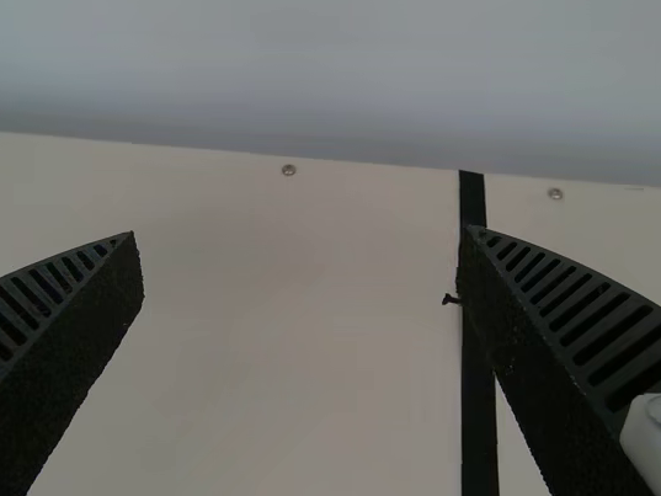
[request] From where this photo was taken, how far away is the surface at (202,217)?
[reply] About 44.4 cm.
[request] Say the depth of the surface at (233,229).
[reply] About 43.6 cm.
[request] What's the depth to the surface at (660,60)?
[reply] About 40.3 cm.
